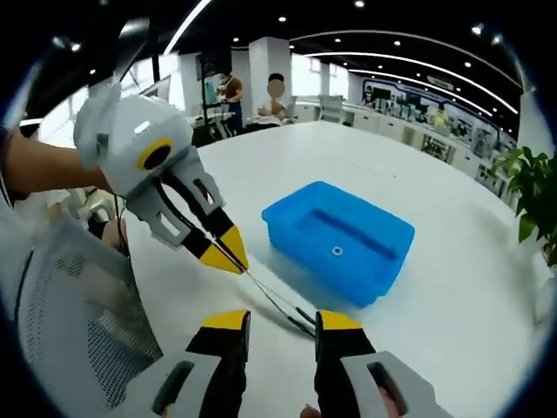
**From where the camera stands, is the tweezers at pixel (297, 322) or pixel (135, 280) closer? Tell me briefly.**
The tweezers at pixel (297, 322), it seems.

**ok so the container at pixel (365, 219) and pixel (241, 148), which one is further away from the camera in this shot
Tell me briefly.**
Probably pixel (241, 148).

**Depth reading at pixel (194, 356), in mm? Tell me briefly.**
51 millimeters from the camera.

**From the viewpoint of this shot, is pixel (243, 168) under 200 millimeters away? True or false?**
false

**Pick the nearer of pixel (151, 208) and pixel (408, 104). Tell me briefly.**
Pixel (151, 208) is in front.

